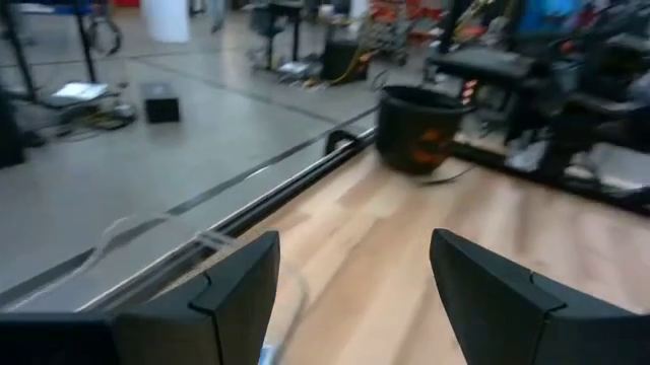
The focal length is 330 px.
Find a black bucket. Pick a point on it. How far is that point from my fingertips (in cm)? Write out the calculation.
Where the fingertips would meet: at (358, 242), depth ≈ 11.0 cm
Black bucket: at (420, 115), depth ≈ 55.8 cm
Ahead = object depth - fingertip depth = 55.8 - 11.0 = 44.8 cm
Right of the fingertips ≈ 14.8 cm
Down from the fingertips ≈ -13.8 cm
Total distance = √(ahead² + right² + down²) = √(44.8² + 14.8² + (-13.8)²) = 49.2 cm
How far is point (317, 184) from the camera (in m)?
0.56
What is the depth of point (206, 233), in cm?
39.4
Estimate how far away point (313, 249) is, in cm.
41.7
